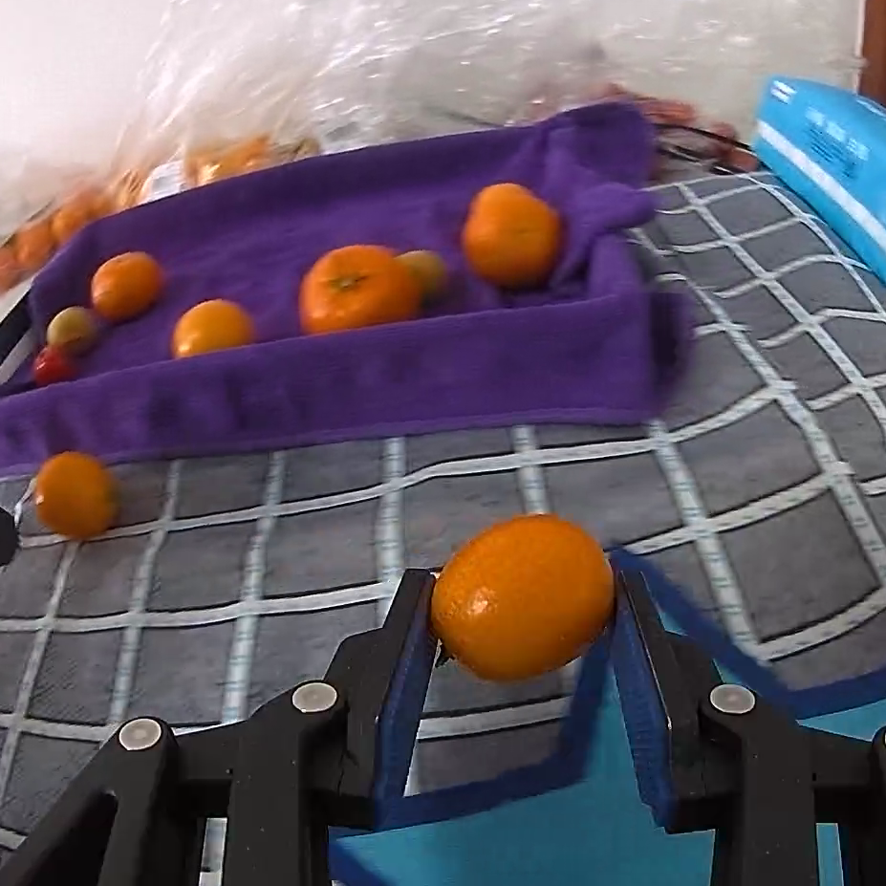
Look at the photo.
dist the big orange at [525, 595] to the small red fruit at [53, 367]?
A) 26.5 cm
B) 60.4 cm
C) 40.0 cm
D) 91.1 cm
A
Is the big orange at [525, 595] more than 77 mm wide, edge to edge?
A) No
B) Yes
A
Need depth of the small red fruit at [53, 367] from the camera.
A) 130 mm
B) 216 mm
B
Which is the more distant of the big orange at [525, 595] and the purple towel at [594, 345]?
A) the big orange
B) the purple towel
B
